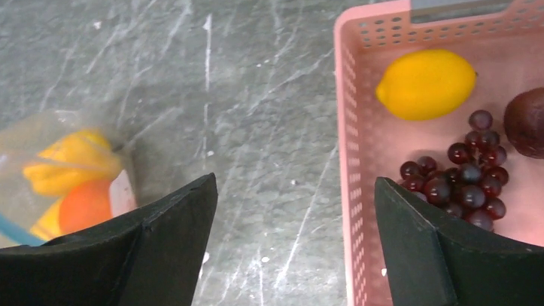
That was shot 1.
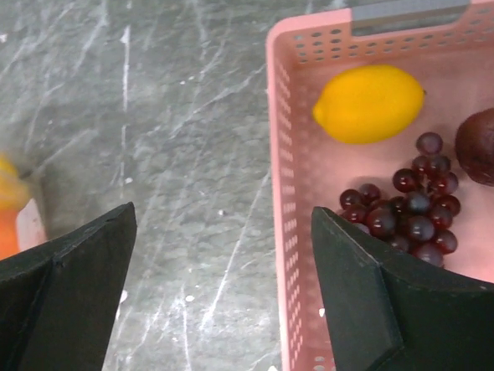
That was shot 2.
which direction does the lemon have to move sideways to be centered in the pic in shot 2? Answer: left
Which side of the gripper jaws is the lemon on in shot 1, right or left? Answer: right
